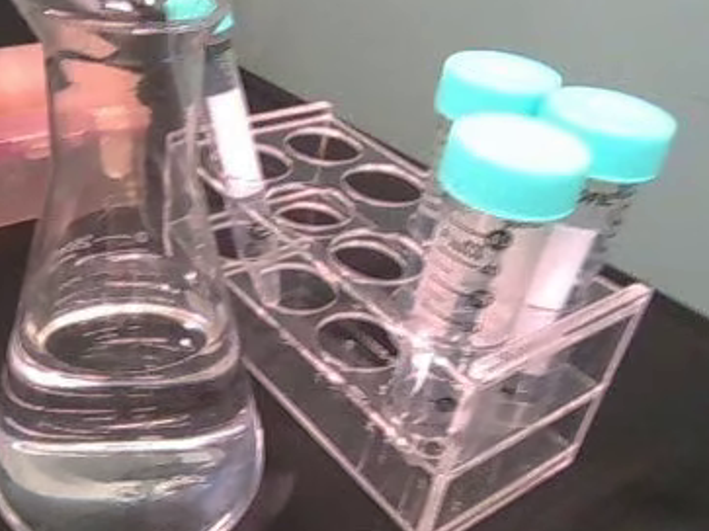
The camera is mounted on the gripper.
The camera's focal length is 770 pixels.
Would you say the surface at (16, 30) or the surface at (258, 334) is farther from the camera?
surface at (16, 30)
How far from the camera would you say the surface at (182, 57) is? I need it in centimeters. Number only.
15.2
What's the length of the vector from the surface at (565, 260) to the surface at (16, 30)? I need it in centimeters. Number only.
49.0
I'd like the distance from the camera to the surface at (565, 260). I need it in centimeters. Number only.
22.5
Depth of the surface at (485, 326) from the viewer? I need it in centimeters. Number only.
21.3
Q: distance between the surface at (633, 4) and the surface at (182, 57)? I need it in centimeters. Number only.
67.0
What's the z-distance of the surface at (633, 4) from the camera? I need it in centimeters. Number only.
73.1
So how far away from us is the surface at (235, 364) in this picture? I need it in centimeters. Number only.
21.3
